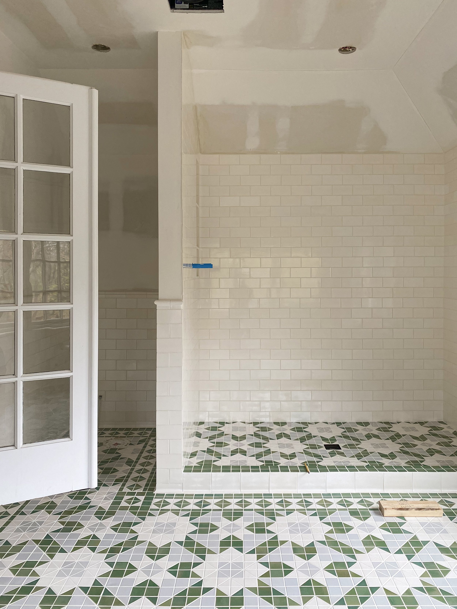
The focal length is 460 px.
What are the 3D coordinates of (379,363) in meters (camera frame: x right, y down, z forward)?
(1.35, 0.53, 4.11)

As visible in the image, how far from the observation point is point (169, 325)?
116 inches

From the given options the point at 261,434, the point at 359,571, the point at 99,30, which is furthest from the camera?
the point at 261,434

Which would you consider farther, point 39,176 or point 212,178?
point 212,178

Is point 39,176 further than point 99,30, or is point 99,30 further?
point 99,30

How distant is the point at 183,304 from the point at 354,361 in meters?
1.90

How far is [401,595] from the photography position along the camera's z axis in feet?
6.57

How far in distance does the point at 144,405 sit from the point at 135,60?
276 centimetres

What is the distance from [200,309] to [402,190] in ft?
6.81

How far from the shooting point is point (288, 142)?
13.0 ft

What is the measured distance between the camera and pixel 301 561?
2232mm

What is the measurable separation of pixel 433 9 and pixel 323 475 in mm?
2864

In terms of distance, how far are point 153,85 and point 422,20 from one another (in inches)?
73.9

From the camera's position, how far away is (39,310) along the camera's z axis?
2434 mm

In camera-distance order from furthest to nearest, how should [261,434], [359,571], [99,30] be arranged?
[261,434]
[99,30]
[359,571]

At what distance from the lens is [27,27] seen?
114 inches

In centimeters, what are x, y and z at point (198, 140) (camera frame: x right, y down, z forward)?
(-25, -140, 390)

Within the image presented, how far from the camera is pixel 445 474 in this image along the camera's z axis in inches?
118

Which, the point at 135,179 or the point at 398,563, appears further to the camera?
the point at 135,179

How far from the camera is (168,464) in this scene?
9.74ft

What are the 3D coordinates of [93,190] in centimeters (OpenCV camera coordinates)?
(-75, -64, 256)

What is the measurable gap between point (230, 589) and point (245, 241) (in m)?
2.74

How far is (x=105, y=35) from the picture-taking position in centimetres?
293
